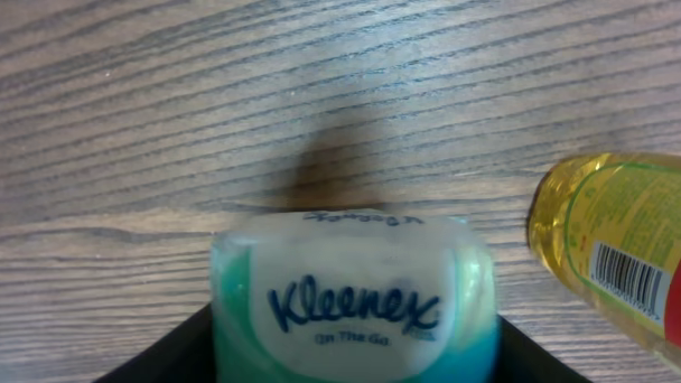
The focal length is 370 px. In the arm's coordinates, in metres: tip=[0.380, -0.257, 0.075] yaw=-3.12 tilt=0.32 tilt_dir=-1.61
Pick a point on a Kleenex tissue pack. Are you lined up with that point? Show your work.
Kleenex tissue pack: pixel (353, 289)
Going straight down, the gripper lands at: (344, 310)
Error right in the picture ≈ 0.001 m
Error up in the picture ≈ 0.018 m
Picture right, in the arm's axes = (cos(yaw), sin(yaw)) = (cos(-3.12), sin(-3.12)) = (-1.000, -0.022)
Picture up, in the arm's axes = (-sin(yaw), cos(yaw)) = (0.022, -1.000)
Move = error right × picture right + error up × picture up = 0.001 × (-1.000, -0.022) + 0.018 × (0.022, -1.000) = (-0.001, -0.018) m
New position = tip + move = (0.380, -0.257) + (-0.001, -0.018) = (0.379, -0.275) m
Distance to move = √((-0.001)² + (-0.018)²) = 0.018 m
Lined up (within 0.02 m)? 0.018 < 0.02, so yes
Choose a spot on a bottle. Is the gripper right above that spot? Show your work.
Bottle: pixel (617, 216)
Going straight down, the gripper lands at: (344, 310)
Error right in the picture ≈ 0.092 m
Error up in the picture ≈ 0.019 m
Picture right, in the arm's axes = (cos(yaw), sin(yaw)) = (cos(-3.12), sin(-3.12)) = (-1.000, -0.022)
Picture up, in the arm's axes = (-sin(yaw), cos(yaw)) = (0.022, -1.000)
Move = error right × picture right + error up × picture up = 0.092 × (-1.000, -0.022) + 0.019 × (0.022, -1.000) = (-0.092, -0.021) m
New position = tip + move = (0.380, -0.257) + (-0.092, -0.021) = (0.288, -0.278) m
Distance to move = √((-0.092)² + (-0.021)²) = 0.094 m
Lined up (within 0.02 m)? 0.094 ≥ 0.02, so no
